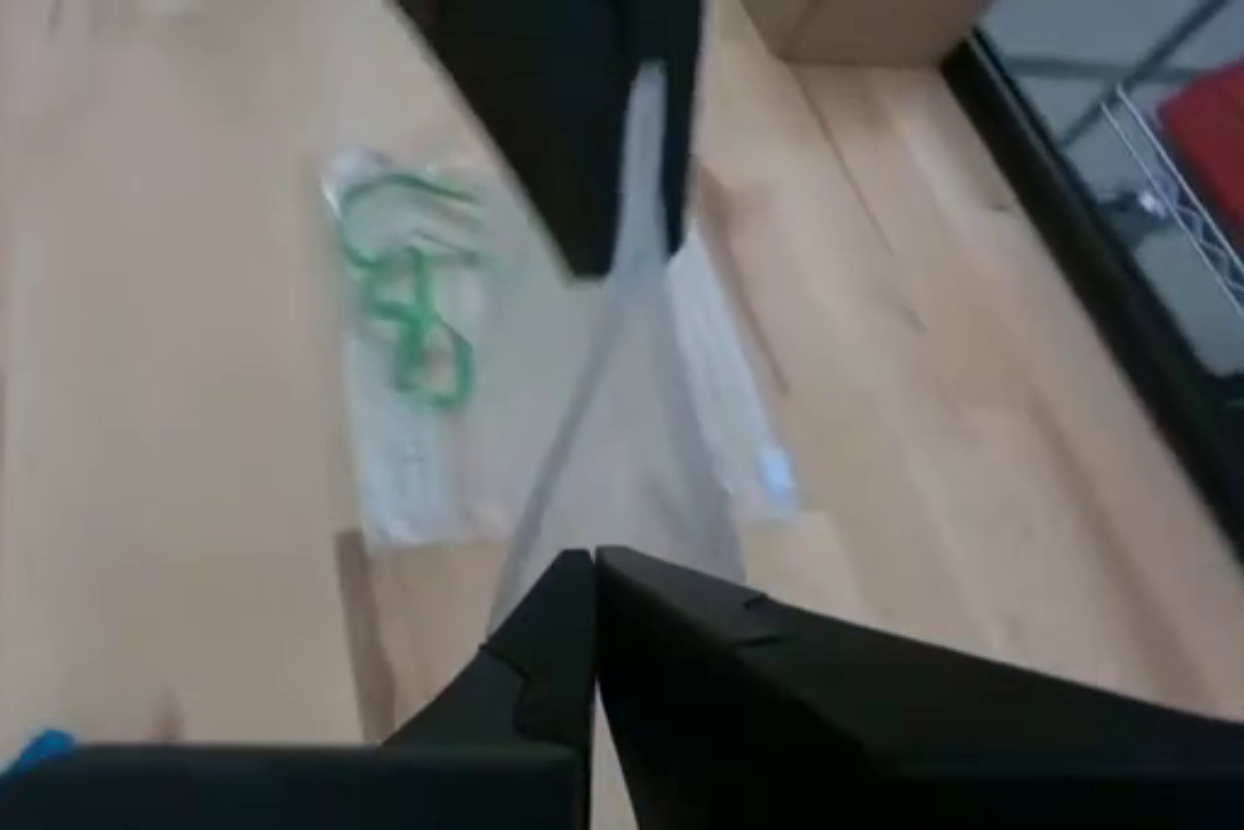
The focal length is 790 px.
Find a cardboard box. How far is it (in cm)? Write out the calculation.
Position in the image: (906, 32)
Endpoints: (762, 31), (969, 31)
Size in pixels = 969 - 762 = 207 px
True size ≈ 11.3 cm
Distance from the camera = focal length * true size / size in pixels = 790 * 11.3 / 207 = 43.1 cm
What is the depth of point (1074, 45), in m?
1.944
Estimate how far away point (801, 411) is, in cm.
30.5
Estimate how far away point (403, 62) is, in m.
0.339
